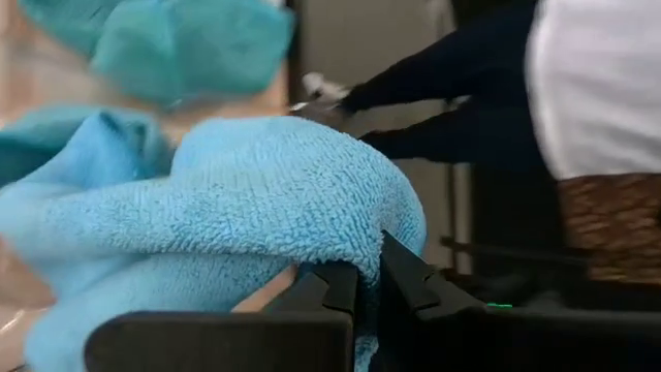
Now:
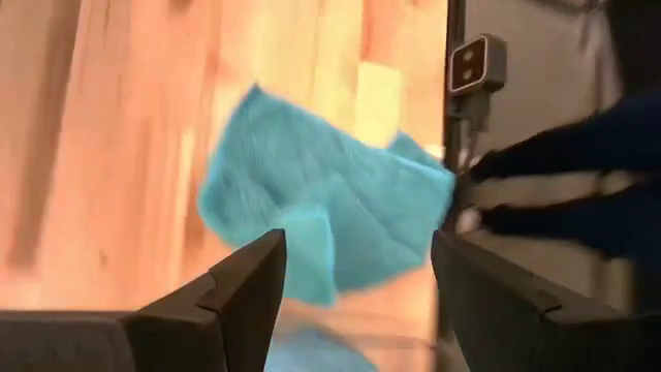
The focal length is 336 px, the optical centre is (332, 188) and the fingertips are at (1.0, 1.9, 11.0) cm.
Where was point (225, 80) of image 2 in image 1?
out of view
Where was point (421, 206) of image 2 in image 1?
[262, 41]
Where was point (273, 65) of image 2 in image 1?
out of view
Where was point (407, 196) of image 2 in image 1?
[248, 31]
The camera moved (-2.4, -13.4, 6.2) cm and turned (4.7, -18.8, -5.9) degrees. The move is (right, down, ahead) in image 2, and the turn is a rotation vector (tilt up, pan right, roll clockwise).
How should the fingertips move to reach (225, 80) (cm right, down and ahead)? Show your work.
Same point in image 1: out of view, so can't triangulate
Depth by eye: about 28.0 cm
Right of the camera = (x - centre x) * depth / focal length = (225 - 332) * 28.0 / 336 = -8.9 cm
Down from the camera = (y - centre y) * depth / focal length = (80 - 188) * 28.0 / 336 = -9.0 cm
Offset = (right, down, depth) - fingertips = (-8.9, -9.0, 28.0) - (1.0, 1.9, 11.0) = (-9.9, -10.9, 17.0) cm
Between the fingers? no
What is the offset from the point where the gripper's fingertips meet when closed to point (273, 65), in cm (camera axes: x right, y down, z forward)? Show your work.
Same point in image 1: out of view, so can't triangulate
Depth by eye: about 29.4 cm
Right of the camera: about -5.3 cm
Down from the camera: about -10.9 cm
Offset = (right, down, depth) - fingertips = (-5.3, -10.9, 29.4) - (1.0, 1.9, 11.0) = (-6.3, -12.8, 18.4) cm
Between the fingers? no
